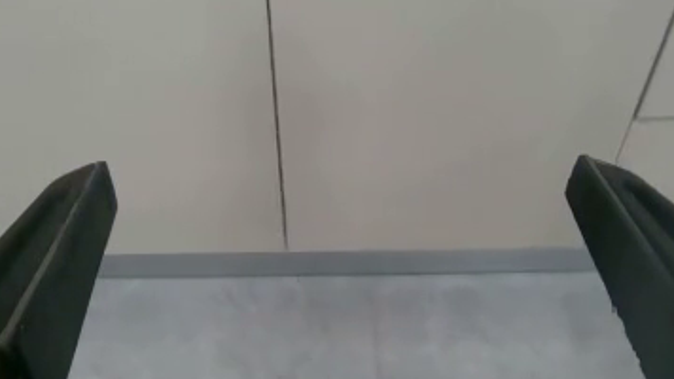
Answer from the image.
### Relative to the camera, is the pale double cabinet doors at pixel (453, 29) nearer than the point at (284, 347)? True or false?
true

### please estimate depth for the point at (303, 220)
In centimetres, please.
~81.3 cm

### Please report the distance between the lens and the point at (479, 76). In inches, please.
~26.7 in

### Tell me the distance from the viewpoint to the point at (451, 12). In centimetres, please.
~62.8 cm

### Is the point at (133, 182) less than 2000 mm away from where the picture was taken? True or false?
true

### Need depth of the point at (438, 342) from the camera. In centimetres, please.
~87.1 cm

